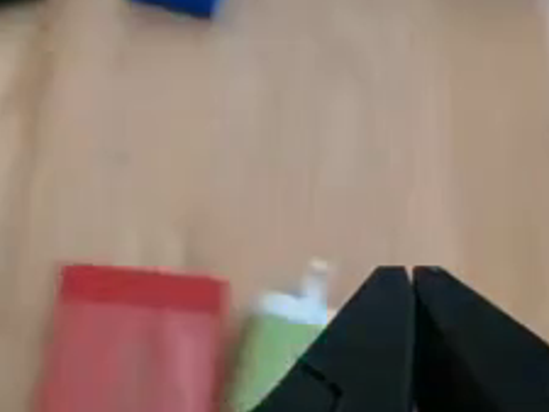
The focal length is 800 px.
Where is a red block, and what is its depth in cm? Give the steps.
Pixel: (135, 359)
Endpoints: (45, 356), (222, 377)
Size in pixels = √((222 − 45)² + (377 − 356)²) = 178 px
Real size ≈ 4.3 cm
Distance from the camera = focal length × real size / size in pixels = 800 × 4.3 / 178 = 19.3 cm
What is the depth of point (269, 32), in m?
0.293
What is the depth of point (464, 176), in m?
0.280
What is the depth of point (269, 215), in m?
0.255
